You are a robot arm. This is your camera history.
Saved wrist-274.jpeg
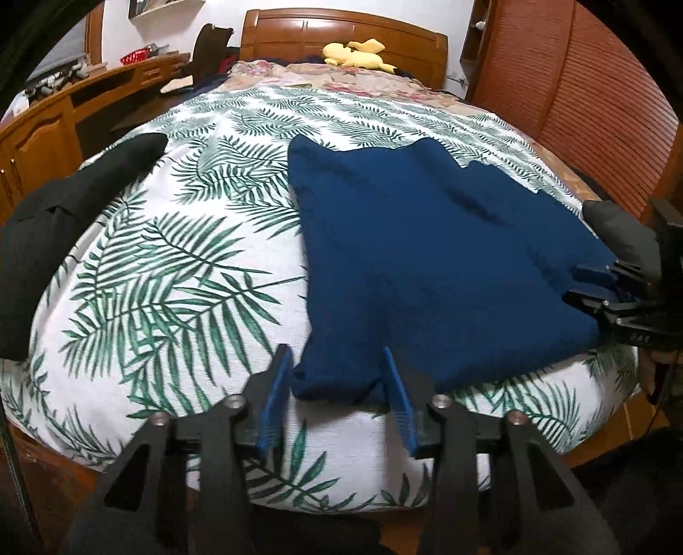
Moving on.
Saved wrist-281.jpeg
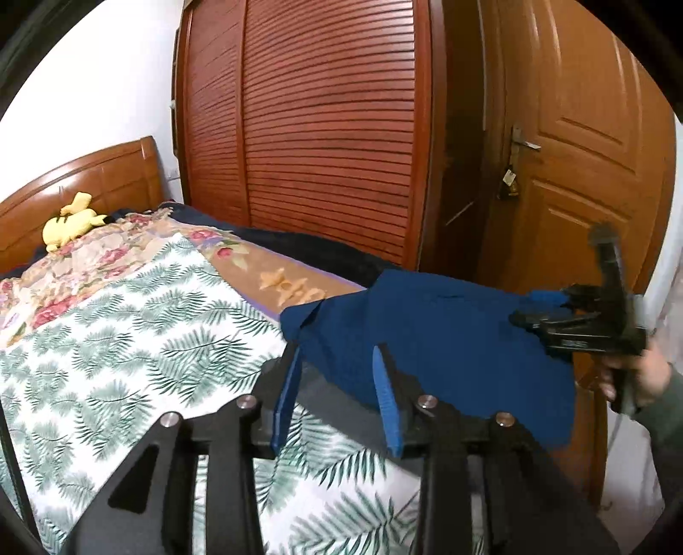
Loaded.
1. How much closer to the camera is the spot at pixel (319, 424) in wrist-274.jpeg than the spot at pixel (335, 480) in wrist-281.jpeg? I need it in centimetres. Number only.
13.6
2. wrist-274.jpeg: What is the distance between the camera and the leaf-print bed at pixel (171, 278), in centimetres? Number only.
14.8
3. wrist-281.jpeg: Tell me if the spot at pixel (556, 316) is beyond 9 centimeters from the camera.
Yes
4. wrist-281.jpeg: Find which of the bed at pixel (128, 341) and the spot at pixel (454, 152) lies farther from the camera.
spot at pixel (454, 152)
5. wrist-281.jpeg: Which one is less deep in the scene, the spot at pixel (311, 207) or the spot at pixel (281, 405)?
spot at pixel (281, 405)
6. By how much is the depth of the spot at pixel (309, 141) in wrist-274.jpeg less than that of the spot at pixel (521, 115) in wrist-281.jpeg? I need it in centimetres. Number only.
34.3
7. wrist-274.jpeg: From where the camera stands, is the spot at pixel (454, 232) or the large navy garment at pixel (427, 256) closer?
large navy garment at pixel (427, 256)
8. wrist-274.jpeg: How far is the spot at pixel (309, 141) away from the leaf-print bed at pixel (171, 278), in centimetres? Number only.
23.9
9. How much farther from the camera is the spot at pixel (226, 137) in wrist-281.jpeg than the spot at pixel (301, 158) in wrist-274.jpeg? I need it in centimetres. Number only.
61.9
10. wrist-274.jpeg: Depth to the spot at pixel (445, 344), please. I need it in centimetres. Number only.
13.3
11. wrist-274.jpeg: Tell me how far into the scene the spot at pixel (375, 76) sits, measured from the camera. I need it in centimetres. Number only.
113.9
